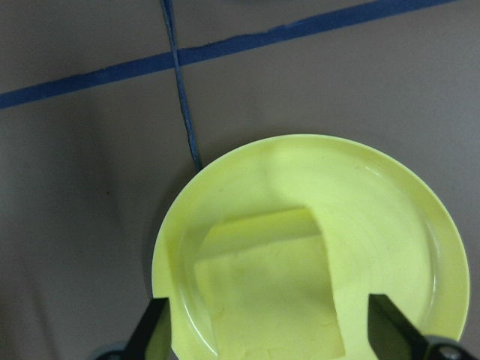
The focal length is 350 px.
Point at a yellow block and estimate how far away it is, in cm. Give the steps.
Location: (266, 288)
Endpoints: (204, 303), (330, 280)
Span in pixels = sqrt((330 - 204)^2 + (303 - 280)^2) = 128 px
Physical span: about 6.5 cm
Depth = focal length * physical span / span in pixels = 350 * 6.5 / 128 = 17.8 cm
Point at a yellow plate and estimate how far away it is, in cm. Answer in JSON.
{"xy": [409, 198], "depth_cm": 20.5}
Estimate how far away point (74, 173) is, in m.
0.243
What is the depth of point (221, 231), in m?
0.211
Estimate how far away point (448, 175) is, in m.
0.209
